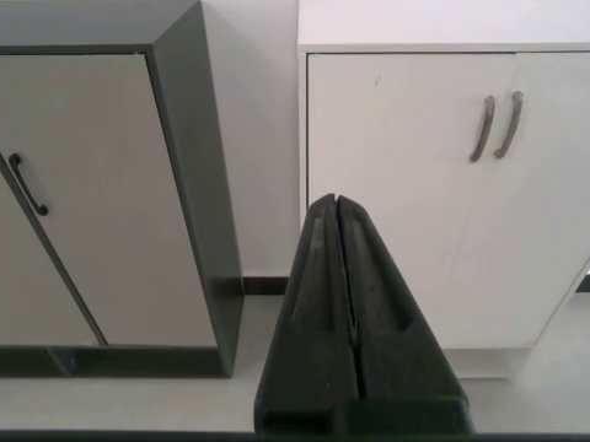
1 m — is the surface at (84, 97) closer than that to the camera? yes
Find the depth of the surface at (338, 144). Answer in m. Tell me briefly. In this image, the depth of the surface at (338, 144) is roughly 0.576 m.
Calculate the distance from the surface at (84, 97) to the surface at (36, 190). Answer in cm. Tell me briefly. Straight-line distance, the surface at (84, 97) to the surface at (36, 190): 20.6 cm.
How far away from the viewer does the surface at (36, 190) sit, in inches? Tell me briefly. Measured from the camera, the surface at (36, 190) is 25.7 in away.
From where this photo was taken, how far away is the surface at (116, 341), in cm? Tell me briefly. From the lens, the surface at (116, 341) is about 92.3 cm away.
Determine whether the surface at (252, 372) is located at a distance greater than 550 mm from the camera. yes
